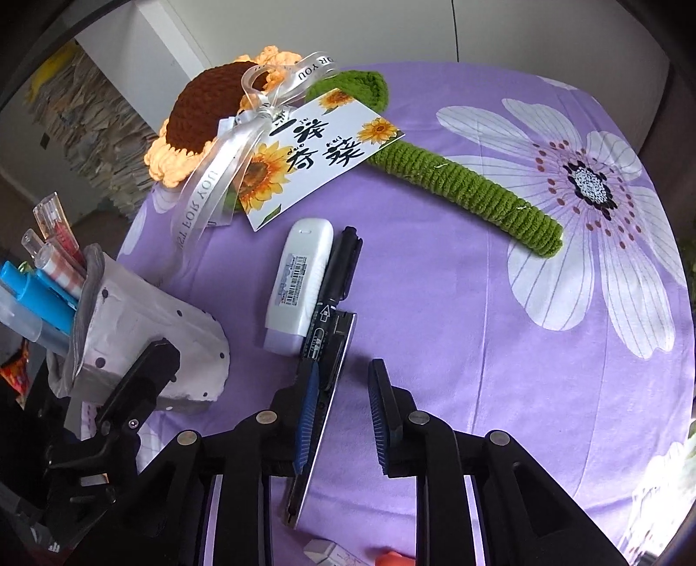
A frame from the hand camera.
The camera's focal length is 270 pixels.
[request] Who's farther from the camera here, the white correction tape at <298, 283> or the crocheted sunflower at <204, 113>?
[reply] The crocheted sunflower.
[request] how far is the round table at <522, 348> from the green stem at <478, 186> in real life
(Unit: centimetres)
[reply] 8.7 centimetres.
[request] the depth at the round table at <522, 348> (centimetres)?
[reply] 11.0 centimetres.
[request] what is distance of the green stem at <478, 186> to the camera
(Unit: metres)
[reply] 0.123 metres.
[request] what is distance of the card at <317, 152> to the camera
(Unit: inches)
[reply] 6.0 inches.
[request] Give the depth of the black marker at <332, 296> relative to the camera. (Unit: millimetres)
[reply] 136 millimetres.
